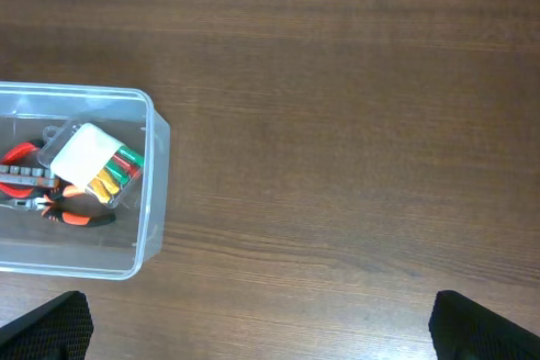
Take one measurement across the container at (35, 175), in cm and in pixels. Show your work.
Real span ≈ 18.8 cm
Endpoints: (30, 273), (40, 84)
Span in pixels = √((40 − 30)² + (273 − 84)²) = 189 px
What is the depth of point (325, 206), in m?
0.427
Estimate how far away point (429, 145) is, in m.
0.424
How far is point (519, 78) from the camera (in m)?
0.423
